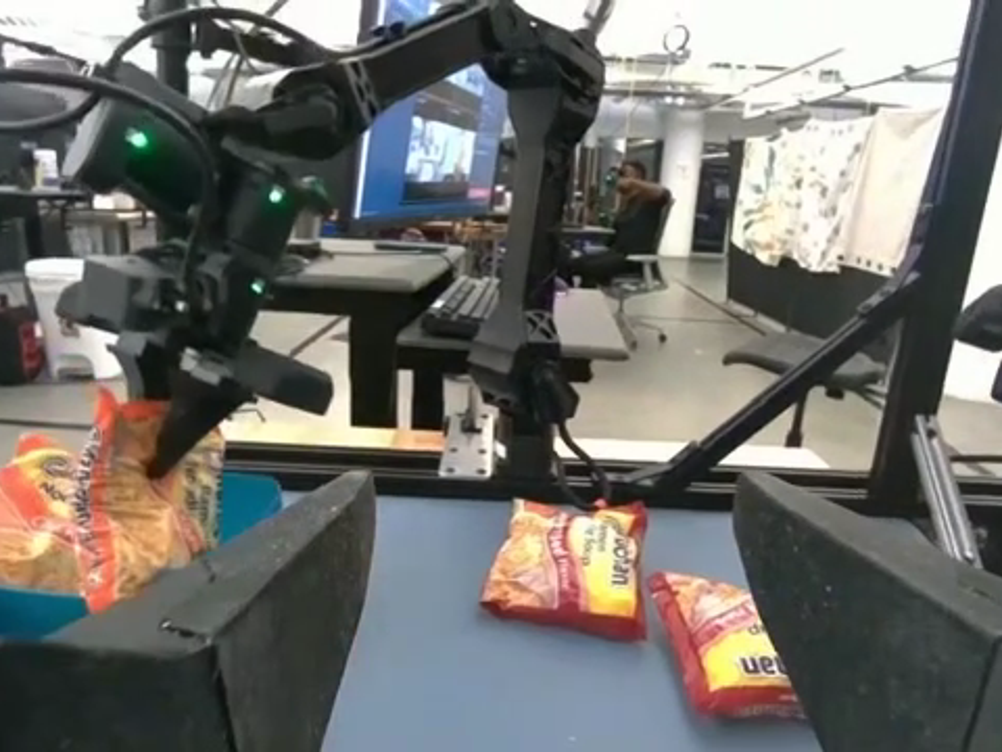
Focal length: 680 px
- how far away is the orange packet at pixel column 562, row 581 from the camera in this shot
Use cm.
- It's roughly 46.7cm from the lens.
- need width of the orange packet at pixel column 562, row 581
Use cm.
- 10.6cm, roughly.
